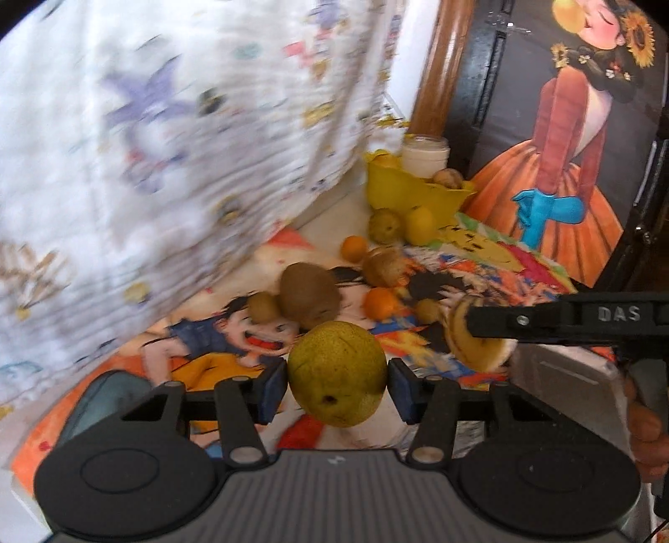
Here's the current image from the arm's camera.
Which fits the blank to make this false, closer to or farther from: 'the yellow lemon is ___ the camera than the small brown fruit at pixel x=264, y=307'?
closer to
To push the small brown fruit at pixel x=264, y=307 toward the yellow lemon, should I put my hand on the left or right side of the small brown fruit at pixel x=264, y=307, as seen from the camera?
left
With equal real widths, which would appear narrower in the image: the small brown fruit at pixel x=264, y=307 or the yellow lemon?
the yellow lemon
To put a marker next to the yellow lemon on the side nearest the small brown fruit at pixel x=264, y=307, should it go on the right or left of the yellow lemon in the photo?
left
